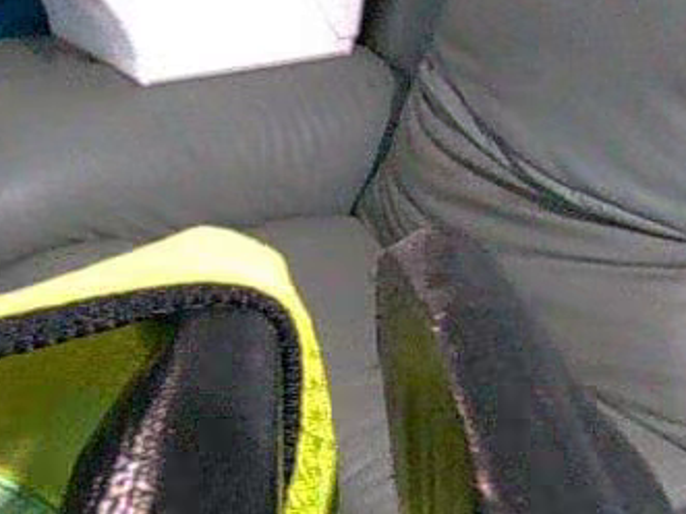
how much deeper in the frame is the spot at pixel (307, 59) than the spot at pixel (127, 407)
about 89.4 cm

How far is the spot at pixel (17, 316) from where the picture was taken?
about 7.6 cm

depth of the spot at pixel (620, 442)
about 7.0 cm

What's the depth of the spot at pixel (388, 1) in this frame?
about 98.6 cm

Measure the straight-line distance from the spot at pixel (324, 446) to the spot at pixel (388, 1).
about 95.0 cm

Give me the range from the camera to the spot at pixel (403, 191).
about 87.8 cm

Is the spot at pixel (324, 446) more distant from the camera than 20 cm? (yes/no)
no

